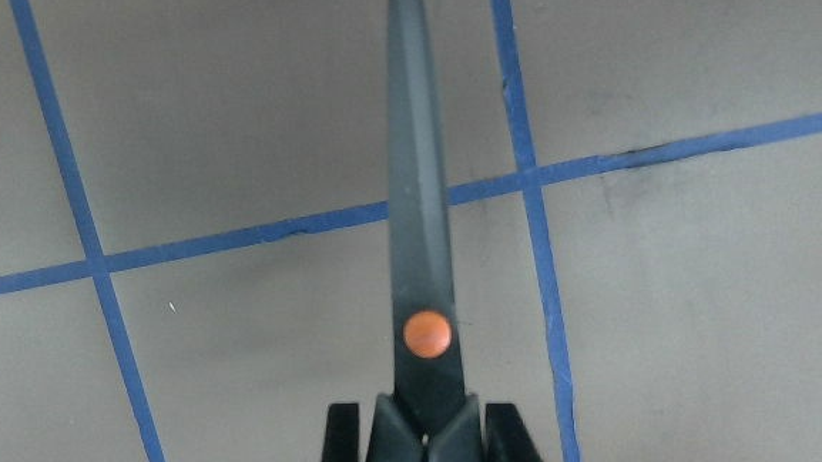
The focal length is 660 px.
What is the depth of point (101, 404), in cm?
38.1
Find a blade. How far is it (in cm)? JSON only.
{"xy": [428, 384], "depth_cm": 14.4}
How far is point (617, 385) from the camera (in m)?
0.37
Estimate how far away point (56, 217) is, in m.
0.36
